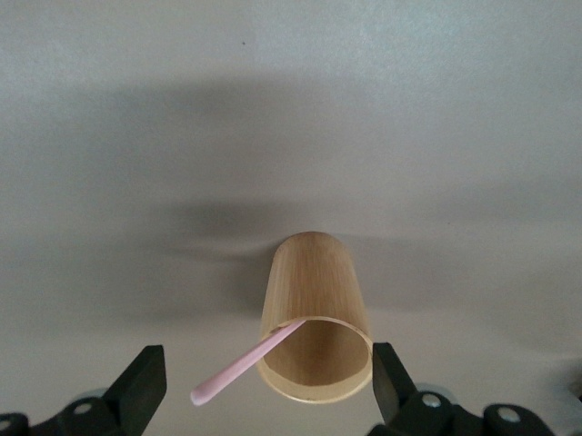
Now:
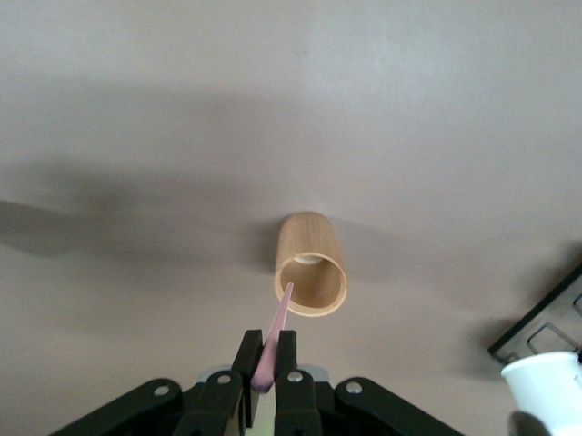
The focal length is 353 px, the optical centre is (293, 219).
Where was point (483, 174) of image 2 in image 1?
[548, 167]
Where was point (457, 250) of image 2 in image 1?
[521, 276]
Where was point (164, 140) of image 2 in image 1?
[90, 191]
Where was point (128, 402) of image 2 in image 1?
on the gripper
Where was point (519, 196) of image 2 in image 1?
out of view
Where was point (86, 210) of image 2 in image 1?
[21, 290]
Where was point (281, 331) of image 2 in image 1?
on the gripper
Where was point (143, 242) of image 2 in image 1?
[99, 318]
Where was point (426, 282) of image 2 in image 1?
[480, 323]
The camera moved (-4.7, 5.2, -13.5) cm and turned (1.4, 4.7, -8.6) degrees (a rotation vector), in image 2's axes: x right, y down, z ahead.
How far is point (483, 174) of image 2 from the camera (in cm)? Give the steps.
Match in image 1: (548, 167)
Lens distortion: small
Without the rotation = (548, 167) rotated by (-1.4, -4.7, 8.6) degrees = (510, 213)
Parallax in y = 213 - 174 = 39 px
Pixels from centre = 213 - 219 = -6 px
Depth = (focal length * move down - pixels from centre * move ahead) / parallax = (353 * 5.2 - (-6) * (-13.5)) / 39 = (1835.6 - 81) / 39 = 1754.6 / 39 = 45.0 cm
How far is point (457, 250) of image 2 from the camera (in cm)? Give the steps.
Match in image 1: (521, 276)
Lens distortion: small
Without the rotation = (521, 276) rotated by (-1.4, -4.7, 8.6) degrees = (472, 312)
Parallax in y = 312 - 250 = 62 px
Pixels from centre = 312 - 219 = 93 px
Depth = (focal length * move down - pixels from centre * move ahead) / parallax = (353 * 5.2 - 93 * (-13.5)) / 62 = (1835.6 - (-1255.5)) / 62 = 3091.1 / 62 = 49.9 cm
